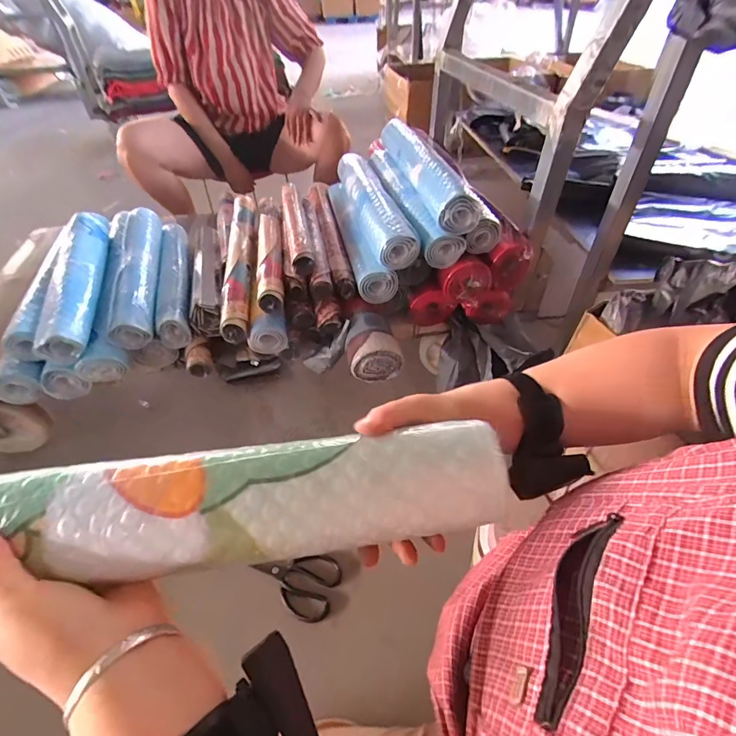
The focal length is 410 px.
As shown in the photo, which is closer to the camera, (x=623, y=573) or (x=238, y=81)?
(x=623, y=573)

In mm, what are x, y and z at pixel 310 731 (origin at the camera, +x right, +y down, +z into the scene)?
(-36, 229, 256)

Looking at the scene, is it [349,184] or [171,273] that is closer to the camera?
[171,273]

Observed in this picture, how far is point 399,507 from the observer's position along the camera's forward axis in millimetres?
278

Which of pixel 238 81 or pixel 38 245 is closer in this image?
pixel 38 245

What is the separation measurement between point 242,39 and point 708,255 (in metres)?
1.590

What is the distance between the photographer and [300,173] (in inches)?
63.27

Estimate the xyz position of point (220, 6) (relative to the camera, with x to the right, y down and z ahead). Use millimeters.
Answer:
(-494, -1210, 1357)

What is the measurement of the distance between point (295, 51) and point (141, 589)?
179.1 centimetres

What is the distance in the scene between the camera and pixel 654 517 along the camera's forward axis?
9.15 inches

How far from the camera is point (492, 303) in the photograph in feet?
2.751

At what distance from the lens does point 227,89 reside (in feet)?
4.658

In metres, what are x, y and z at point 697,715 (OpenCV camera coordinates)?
(0.120, 0.126, 0.147)

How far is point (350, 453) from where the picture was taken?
28.5 cm

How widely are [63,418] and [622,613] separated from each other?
4.017ft

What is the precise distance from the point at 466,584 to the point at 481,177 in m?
2.273

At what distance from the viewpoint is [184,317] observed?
30.48 inches

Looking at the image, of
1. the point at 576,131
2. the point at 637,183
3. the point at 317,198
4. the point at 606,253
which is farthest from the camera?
the point at 317,198

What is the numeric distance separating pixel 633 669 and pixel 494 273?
26.99 inches

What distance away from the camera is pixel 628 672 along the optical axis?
194 millimetres

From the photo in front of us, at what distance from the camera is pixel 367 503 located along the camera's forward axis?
0.276 m

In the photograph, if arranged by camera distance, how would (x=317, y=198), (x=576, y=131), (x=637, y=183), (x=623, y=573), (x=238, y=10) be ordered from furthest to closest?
(x=238, y=10), (x=317, y=198), (x=637, y=183), (x=576, y=131), (x=623, y=573)

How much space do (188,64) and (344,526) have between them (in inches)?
66.32
